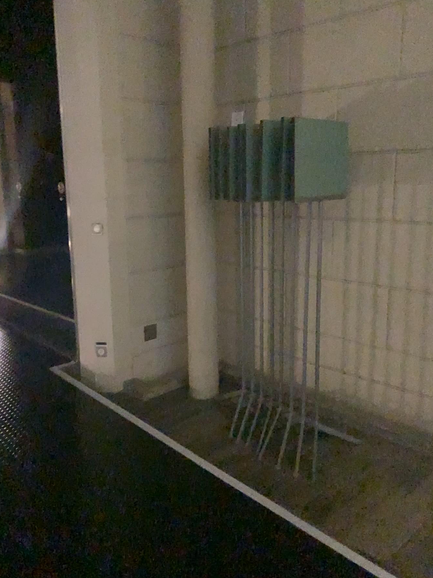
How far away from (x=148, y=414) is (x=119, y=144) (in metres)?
1.82

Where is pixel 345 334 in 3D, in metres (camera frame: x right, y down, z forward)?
(0.86, 0.30, 3.44)

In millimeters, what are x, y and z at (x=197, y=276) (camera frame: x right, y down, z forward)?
(-132, -90, 3526)

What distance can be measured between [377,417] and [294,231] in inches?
51.8

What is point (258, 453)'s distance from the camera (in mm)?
2920

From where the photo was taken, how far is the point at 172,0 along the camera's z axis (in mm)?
3516

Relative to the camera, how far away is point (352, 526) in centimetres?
231

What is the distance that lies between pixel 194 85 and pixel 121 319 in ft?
5.53

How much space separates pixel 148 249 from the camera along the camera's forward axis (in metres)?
3.85

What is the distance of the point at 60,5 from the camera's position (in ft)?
11.0

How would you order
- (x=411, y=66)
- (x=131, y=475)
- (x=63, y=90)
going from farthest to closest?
(x=63, y=90), (x=411, y=66), (x=131, y=475)

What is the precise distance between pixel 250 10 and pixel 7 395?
306 centimetres

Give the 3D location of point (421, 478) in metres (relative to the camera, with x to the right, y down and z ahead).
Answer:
(1.05, 0.96, 2.67)

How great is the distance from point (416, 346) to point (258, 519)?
4.72ft

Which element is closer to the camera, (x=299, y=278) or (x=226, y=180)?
(x=226, y=180)

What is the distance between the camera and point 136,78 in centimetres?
355

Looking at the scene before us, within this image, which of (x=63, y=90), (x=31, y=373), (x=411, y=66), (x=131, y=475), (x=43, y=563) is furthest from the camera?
(x=31, y=373)

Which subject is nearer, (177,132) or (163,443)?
(163,443)

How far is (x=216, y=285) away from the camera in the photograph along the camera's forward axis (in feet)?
12.7

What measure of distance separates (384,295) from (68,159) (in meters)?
2.30

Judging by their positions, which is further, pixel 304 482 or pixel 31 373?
pixel 31 373

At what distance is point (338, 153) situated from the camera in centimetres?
276

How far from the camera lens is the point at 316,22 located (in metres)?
3.20
